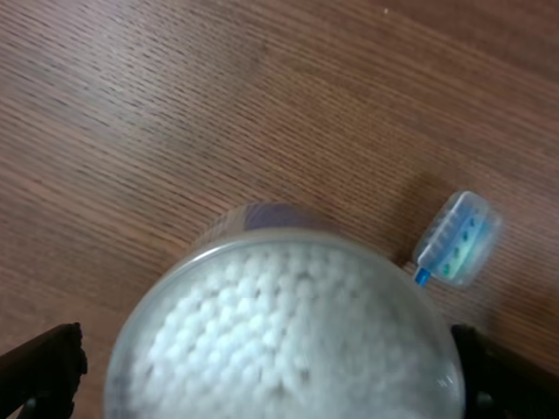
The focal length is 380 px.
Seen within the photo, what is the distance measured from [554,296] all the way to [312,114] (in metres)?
0.139

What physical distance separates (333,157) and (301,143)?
0.049ft

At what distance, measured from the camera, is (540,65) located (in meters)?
0.162

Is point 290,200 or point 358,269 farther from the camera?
point 290,200

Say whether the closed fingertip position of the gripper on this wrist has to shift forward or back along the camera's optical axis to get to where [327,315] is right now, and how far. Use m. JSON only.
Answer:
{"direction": "back", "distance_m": 0.020}

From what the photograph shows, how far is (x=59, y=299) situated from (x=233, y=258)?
12.4 centimetres

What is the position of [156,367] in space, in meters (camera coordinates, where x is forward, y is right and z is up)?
(0.075, -0.025, -0.032)

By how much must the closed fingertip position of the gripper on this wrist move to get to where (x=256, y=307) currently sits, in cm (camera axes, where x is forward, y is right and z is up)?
(-2.0, 0.0, 1.4)

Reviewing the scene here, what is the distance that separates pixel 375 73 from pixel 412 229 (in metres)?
0.068

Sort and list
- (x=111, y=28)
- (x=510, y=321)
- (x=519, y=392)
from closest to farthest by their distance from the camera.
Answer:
(x=519, y=392)
(x=111, y=28)
(x=510, y=321)

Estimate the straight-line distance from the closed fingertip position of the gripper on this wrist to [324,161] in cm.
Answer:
8.8

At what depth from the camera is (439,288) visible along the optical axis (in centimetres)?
17.2

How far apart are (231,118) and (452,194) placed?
100mm

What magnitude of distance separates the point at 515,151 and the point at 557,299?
0.072 metres

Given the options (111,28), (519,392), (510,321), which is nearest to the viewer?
(519,392)

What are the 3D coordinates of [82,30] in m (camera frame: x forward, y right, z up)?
(0.147, -0.079, 0.072)

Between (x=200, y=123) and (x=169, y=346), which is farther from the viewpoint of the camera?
(x=200, y=123)

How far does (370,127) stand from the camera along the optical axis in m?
0.160

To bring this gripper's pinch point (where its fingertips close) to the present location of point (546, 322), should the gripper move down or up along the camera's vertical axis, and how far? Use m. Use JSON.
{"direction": "down", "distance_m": 0.019}

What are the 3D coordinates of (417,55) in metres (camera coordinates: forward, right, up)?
(0.158, 0.057, 0.064)

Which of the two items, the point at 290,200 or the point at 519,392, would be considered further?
the point at 290,200

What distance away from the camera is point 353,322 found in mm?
76

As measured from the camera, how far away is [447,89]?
16.0 centimetres

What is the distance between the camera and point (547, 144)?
16.7cm

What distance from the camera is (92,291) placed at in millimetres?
161

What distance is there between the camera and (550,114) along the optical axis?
165 millimetres

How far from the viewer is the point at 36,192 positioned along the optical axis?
154mm
